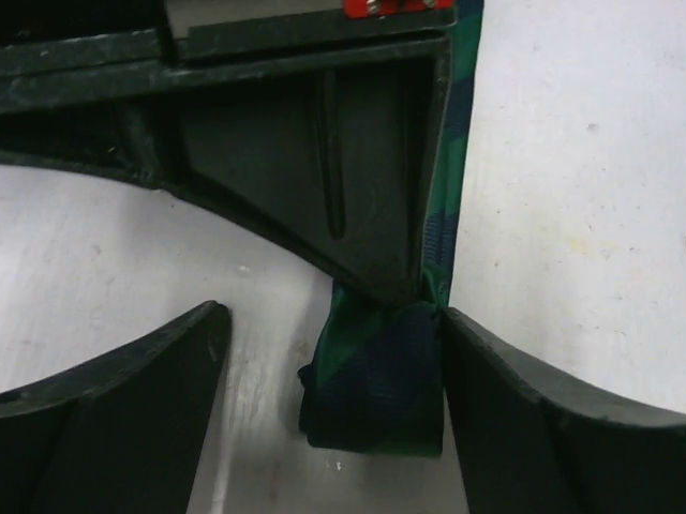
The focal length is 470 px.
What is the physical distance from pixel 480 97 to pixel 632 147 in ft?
0.212

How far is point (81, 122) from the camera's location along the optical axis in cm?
9.1

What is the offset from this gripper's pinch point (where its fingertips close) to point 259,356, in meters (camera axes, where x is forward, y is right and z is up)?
(0.001, -0.023, -0.013)

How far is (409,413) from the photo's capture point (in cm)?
12.5

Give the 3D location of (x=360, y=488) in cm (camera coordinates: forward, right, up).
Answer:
(14.1, 0.6, -7.1)

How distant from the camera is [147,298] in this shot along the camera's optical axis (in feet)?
0.505

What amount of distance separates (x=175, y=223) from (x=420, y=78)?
4.08 inches

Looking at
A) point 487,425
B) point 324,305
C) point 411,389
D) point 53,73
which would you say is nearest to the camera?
point 53,73

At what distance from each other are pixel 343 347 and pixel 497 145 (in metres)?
0.105

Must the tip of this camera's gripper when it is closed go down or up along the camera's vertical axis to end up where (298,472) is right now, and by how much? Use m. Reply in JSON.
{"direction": "down", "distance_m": 0.047}

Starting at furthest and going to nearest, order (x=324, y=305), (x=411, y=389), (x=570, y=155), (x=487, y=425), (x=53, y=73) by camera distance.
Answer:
1. (x=570, y=155)
2. (x=324, y=305)
3. (x=411, y=389)
4. (x=487, y=425)
5. (x=53, y=73)

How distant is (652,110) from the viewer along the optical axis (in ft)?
0.631

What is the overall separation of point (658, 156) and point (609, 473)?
177 millimetres

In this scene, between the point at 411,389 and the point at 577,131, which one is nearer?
the point at 411,389

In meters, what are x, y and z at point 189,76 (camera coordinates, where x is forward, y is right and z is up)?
(0.081, -0.027, 0.031)

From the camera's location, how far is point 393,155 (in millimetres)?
110

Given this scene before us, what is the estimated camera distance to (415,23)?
0.083 m

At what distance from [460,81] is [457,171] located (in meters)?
0.040

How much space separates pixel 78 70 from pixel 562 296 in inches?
6.18

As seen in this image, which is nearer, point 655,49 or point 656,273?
point 656,273

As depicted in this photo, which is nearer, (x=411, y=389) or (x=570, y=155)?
(x=411, y=389)

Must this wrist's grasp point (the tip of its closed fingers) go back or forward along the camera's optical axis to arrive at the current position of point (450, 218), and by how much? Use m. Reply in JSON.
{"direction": "forward", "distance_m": 0.019}

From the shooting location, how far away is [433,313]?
0.454ft

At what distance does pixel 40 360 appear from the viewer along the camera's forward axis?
0.146 meters

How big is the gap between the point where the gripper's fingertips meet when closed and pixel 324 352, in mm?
20

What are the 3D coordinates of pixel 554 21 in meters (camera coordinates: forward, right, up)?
(0.203, 0.093, 0.104)

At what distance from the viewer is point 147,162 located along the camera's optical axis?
0.093 m
